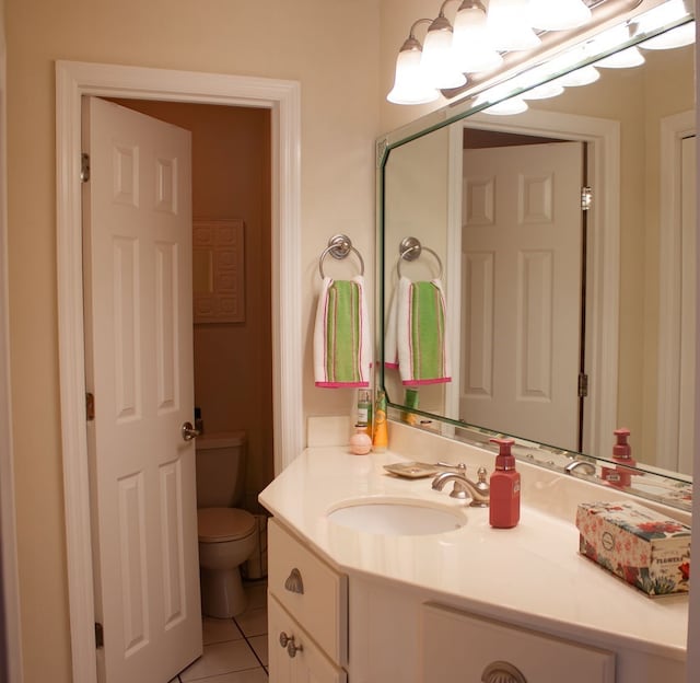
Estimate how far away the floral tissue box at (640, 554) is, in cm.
113.1
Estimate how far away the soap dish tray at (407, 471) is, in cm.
192.8
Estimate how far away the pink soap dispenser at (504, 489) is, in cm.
146.2
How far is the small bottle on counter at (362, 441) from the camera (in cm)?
223.4
